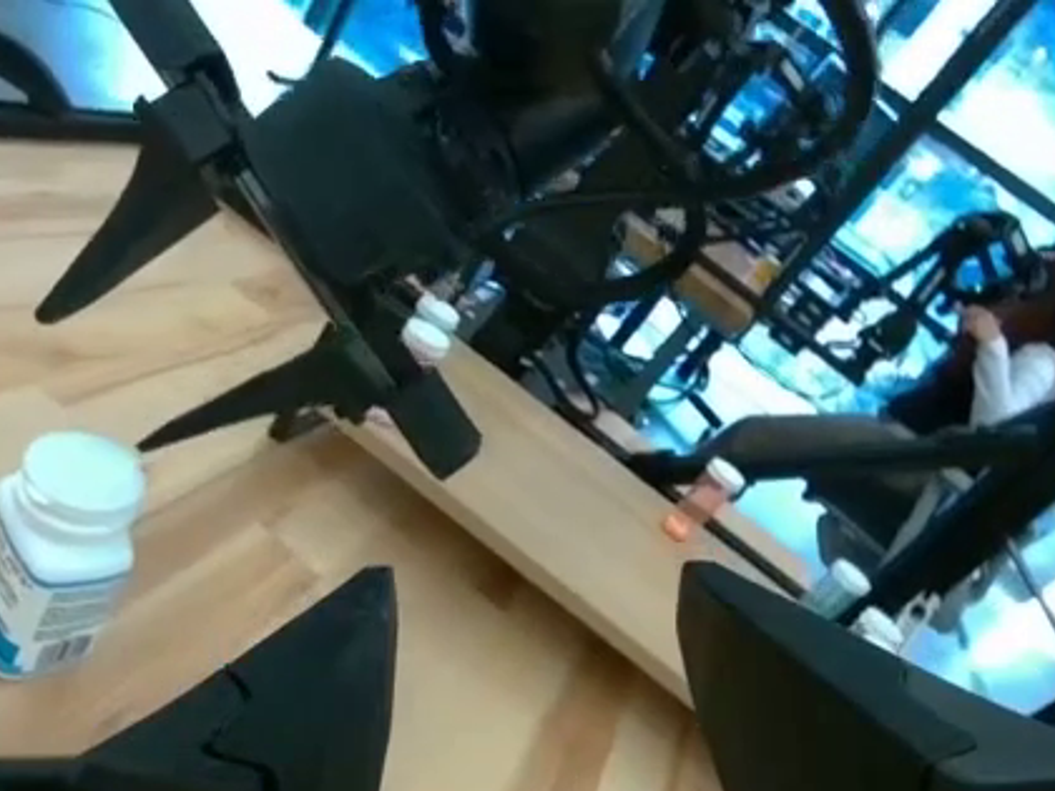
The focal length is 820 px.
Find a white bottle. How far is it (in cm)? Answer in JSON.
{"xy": [48, 563], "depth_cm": 26.4}
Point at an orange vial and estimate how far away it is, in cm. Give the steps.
Location: (719, 485)
Edges: (675, 537), (732, 467)
Apparent span = sqrt((732 - 675)**2 + (537 - 467)**2) = 90 px
True span ~ 6.3 cm
Distance from the camera = focal length * true span / apparent span = 820 * 6.3 / 90 = 57.4 cm
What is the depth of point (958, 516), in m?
0.574
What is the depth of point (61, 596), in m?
0.270
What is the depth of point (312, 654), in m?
0.077
